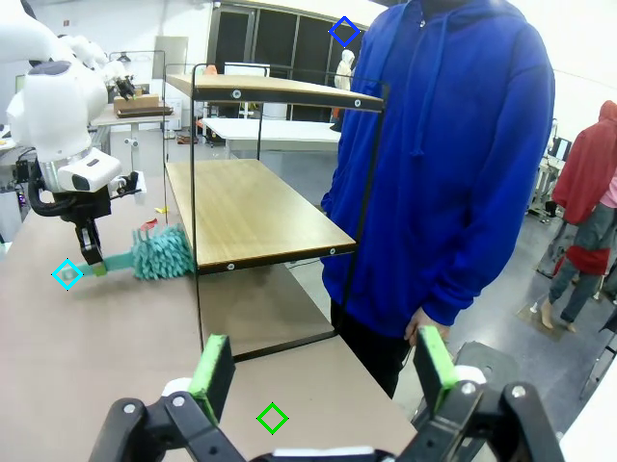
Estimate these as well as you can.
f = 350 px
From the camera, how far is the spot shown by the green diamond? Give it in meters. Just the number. 0.373
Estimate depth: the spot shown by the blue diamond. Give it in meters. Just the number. 5.895
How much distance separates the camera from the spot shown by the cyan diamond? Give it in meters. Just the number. 0.500
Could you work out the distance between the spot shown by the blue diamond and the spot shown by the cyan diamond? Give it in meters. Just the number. 6.894
